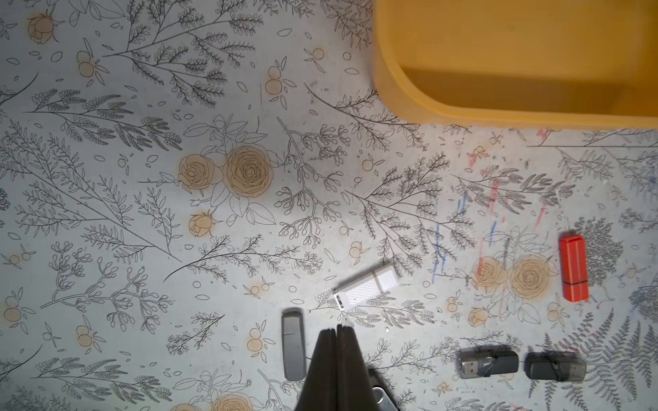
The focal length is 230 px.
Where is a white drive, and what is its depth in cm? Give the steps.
Position in the image: (369, 286)
Endpoints: (335, 301), (395, 272)
Apparent size = √((395 − 335)² + (301 − 272)²) = 67 px
Actual size ≈ 5.5 cm
Distance from the camera = focal length × actual size ÷ apparent size = 230 × 5.5 ÷ 67 = 18.9 cm
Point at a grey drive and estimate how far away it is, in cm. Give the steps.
Position in the image: (293, 346)
Endpoints: (291, 308), (296, 381)
Apparent size = √((296 − 291)² + (381 − 308)²) = 73 px
Actual size ≈ 6.1 cm
Distance from the camera = focal length × actual size ÷ apparent size = 230 × 6.1 ÷ 73 = 19.2 cm
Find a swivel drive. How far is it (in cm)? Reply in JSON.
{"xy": [382, 396], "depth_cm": 20.0}
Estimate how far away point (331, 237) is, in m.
0.195
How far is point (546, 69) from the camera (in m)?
0.185
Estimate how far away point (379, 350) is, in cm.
20.6
